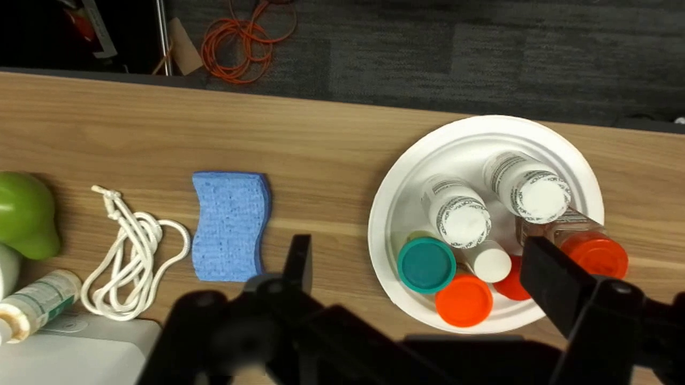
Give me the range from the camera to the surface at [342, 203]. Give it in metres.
0.392
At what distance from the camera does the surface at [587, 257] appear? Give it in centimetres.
28.1
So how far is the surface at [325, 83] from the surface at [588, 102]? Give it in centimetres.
91.8
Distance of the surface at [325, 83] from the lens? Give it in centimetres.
140.3
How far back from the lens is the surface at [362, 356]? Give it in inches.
3.2
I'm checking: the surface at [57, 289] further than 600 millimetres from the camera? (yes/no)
No
